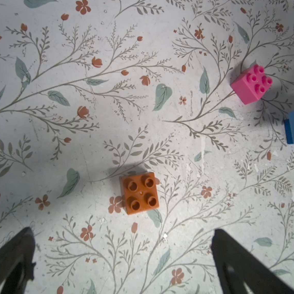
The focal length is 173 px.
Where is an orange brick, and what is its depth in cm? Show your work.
Location: (139, 193)
Edges: (122, 196), (157, 191)
Apparent size = √((157 − 122)² + (196 − 191)²) = 35 px
Actual size ≈ 3.3 cm
Depth = focal length × actual size ÷ apparent size = 173 × 3.3 ÷ 35 = 16.3 cm
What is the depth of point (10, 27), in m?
0.169
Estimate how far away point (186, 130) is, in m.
0.199
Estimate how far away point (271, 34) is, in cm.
24.6
